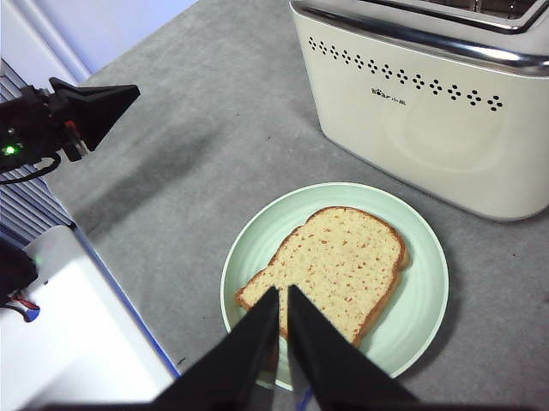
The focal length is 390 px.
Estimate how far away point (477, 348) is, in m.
0.299
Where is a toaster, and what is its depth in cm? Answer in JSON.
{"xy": [431, 89], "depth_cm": 27.3}
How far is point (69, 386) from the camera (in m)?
0.369
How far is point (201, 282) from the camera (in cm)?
40.3
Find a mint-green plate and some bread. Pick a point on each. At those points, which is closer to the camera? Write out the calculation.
Mint-green plate: pixel (403, 333), depth ~ 31.8 cm
Bread: pixel (346, 256), depth ~ 35.2 cm
Comparison: 31.8 < 35.2
Answer: mint-green plate
